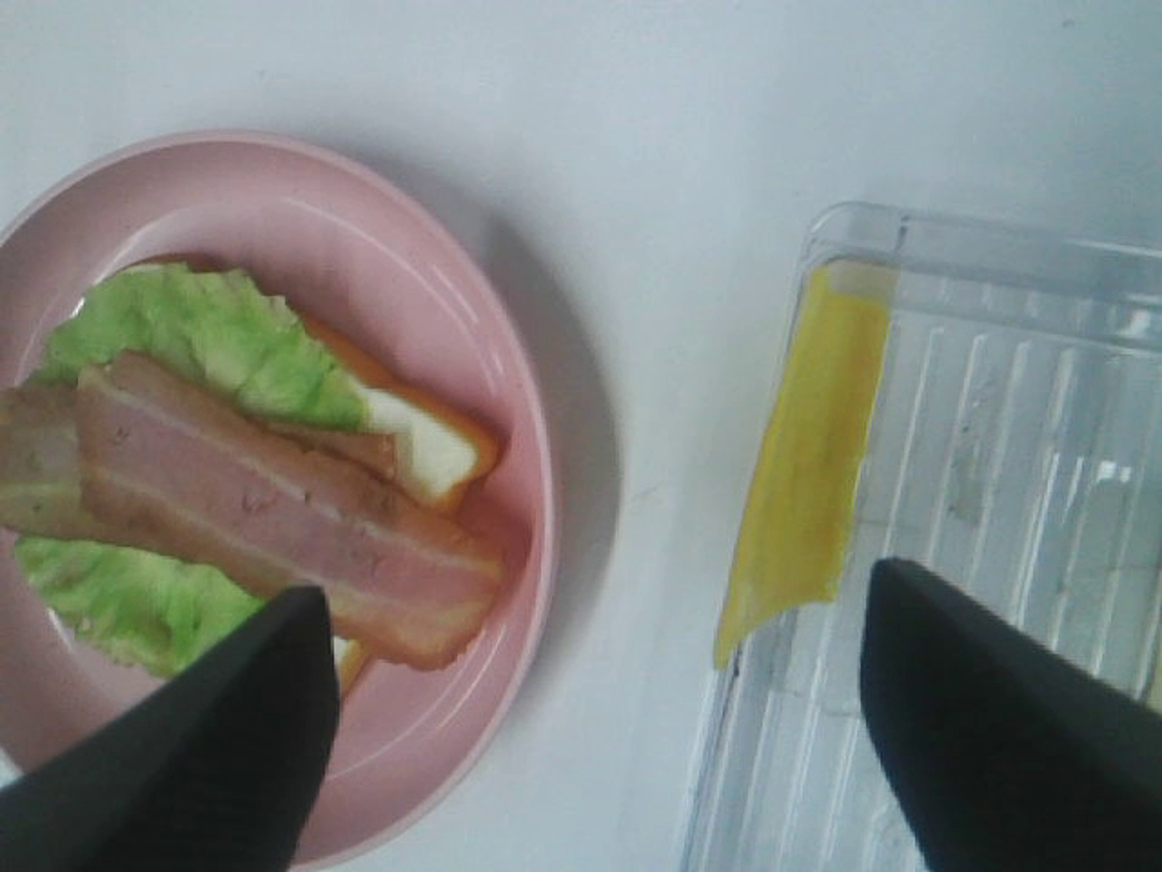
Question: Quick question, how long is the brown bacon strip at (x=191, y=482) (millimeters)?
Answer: roughly 128 mm

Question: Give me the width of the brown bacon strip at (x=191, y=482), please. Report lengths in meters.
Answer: roughly 0.043 m

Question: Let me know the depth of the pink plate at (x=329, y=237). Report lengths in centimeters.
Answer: roughly 27.7 cm

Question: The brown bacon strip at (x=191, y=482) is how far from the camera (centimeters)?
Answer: roughly 25.5 cm

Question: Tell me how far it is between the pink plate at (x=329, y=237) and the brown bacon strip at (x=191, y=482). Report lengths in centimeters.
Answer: roughly 8.2 cm

